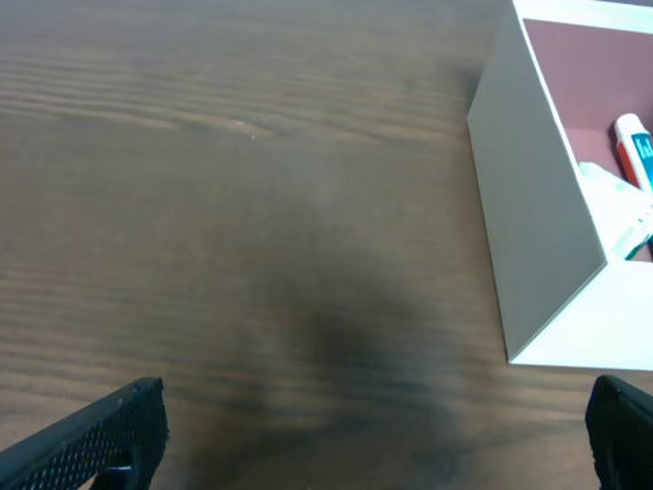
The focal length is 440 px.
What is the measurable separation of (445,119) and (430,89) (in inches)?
1.43

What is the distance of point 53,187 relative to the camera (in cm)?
27.0

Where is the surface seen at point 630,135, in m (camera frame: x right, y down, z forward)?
(0.209, -0.076, 0.283)

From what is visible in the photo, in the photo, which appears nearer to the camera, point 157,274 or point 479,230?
point 157,274

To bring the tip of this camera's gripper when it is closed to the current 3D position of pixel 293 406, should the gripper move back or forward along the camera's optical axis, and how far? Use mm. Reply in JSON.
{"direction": "forward", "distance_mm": 104}

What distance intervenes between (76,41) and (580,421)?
0.425 meters

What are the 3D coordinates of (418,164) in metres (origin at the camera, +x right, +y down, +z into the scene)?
(0.061, -0.054, 0.290)

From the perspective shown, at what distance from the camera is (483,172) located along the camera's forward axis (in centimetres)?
27.0

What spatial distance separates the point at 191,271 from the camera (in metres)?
0.238

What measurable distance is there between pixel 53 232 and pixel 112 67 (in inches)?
6.02

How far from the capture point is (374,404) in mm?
199

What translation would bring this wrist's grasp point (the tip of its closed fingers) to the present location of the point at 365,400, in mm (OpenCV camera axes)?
(10, 37, 105)

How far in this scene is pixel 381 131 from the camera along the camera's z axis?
1.009 feet

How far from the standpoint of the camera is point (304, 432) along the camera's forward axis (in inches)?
7.57

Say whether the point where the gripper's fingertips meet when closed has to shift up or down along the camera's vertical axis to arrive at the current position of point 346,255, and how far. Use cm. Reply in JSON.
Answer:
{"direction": "up", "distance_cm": 2.8}

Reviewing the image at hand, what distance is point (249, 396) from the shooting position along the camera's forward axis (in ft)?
0.660

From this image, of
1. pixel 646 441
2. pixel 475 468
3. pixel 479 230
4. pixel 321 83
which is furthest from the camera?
pixel 321 83

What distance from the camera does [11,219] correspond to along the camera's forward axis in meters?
0.255

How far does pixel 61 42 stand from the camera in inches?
14.03

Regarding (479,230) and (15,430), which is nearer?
(15,430)

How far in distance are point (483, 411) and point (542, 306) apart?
0.187ft

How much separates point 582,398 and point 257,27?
0.363 metres

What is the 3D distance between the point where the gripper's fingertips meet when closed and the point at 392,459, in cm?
10.9

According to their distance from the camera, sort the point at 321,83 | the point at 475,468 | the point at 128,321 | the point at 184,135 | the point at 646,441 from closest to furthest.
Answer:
1. the point at 646,441
2. the point at 475,468
3. the point at 128,321
4. the point at 184,135
5. the point at 321,83

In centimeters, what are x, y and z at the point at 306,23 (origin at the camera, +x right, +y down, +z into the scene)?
(-1.7, -19.3, 38.8)

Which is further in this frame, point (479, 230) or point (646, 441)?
point (479, 230)

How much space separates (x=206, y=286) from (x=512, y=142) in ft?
0.580
